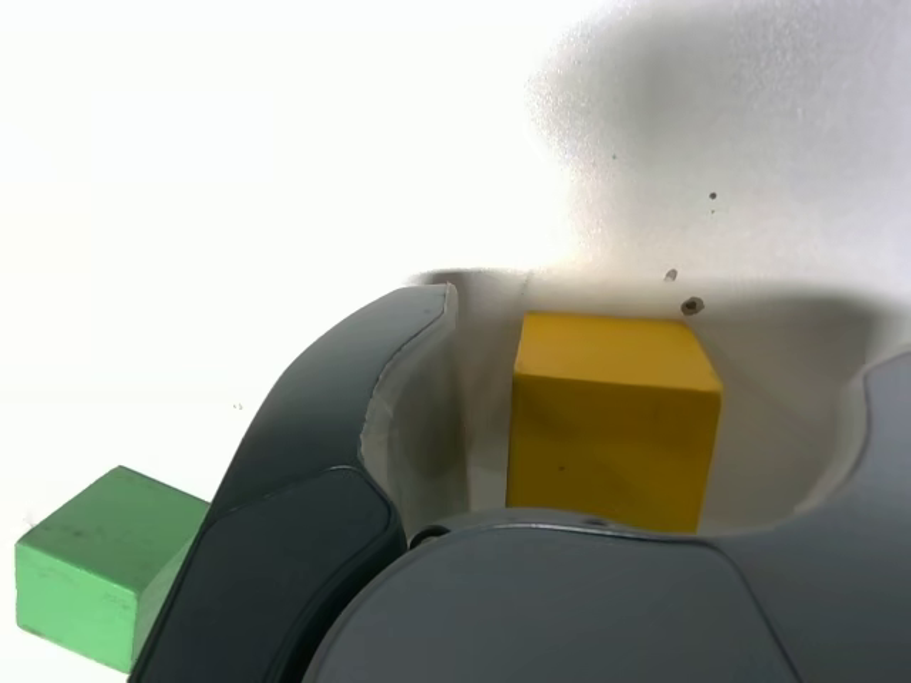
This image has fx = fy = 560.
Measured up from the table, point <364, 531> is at 0.088 metres.
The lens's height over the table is 0.139 metres.
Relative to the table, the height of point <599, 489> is 0.039 metres.
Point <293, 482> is 0.082 metres above the table.
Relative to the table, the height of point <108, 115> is 0.000 metres.
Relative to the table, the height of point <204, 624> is 0.101 metres.
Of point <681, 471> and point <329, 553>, point <681, 471> is lower.
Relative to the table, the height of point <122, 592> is 0.039 metres.
